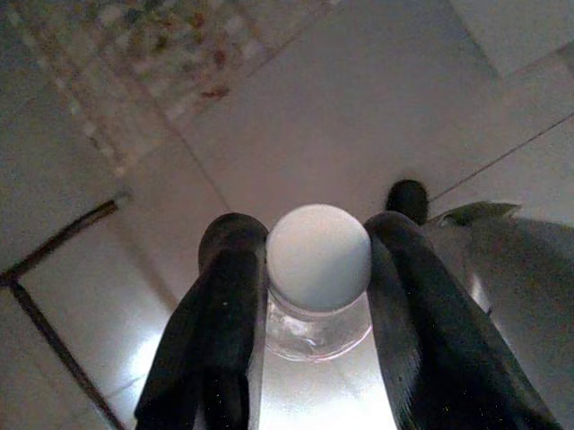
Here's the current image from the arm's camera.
Along the camera's viewing axis, the round white cap at column 318, row 257 is 9 cm out.
From the viewpoint of this photo, the spot at pixel column 122, row 365 is 79 cm away.
Looking through the camera, the spot at pixel column 432, row 100 is about 62 cm away.
Weighing the spot at pixel column 233, row 73 against the spot at pixel column 42, row 386 for camera distance, the nearer is the spot at pixel column 233, row 73.
From where the picture was taken, the spot at pixel column 218, row 107 is about 69 cm away.
The spot at pixel column 150, row 106 appears at a camera distance of 71 cm.
The scene depth at the spot at pixel column 368, row 412 is 71 cm.
